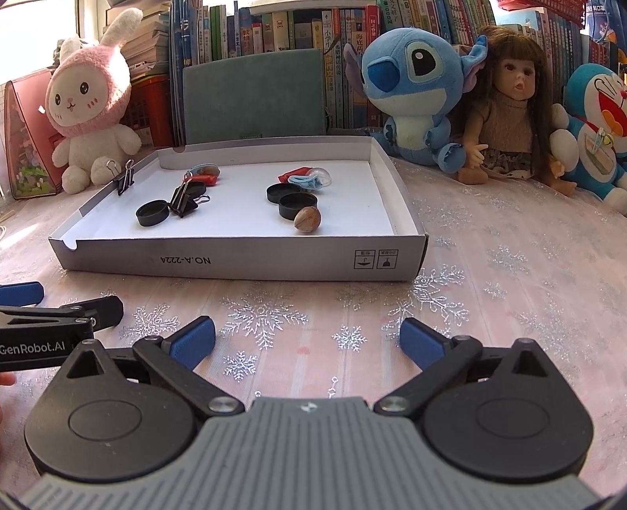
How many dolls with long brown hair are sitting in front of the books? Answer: One
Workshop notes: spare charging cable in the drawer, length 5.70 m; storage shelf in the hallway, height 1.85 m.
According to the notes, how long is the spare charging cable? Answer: The spare charging cable is 5.70 m long.
Say how far the tray @ (x=235, y=263) is from the doll @ (x=506, y=122). Report lengths in cm. Roughly is fine. Say it as you would aloud. Answer: thirty-nine centimetres
Camera-to-spot at pixel (x=415, y=124) range in cm? Roughly is fine. Say it as you would aloud. Answer: thirty-two centimetres
is the spot at pixel (x=188, y=371) closer than 9 centimetres to the camera
(Y/N) Answer: Y
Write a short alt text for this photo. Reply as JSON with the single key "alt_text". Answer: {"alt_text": "A robot gripper facing a shallow box of small items on a snowflake-patterned tablecloth, with soft toys, a doll and books behind it"}
The tray @ (x=235, y=263) closer than 10 centimetres to the lens? (Y/N) Answer: N
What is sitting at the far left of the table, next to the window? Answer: A plush rabbit
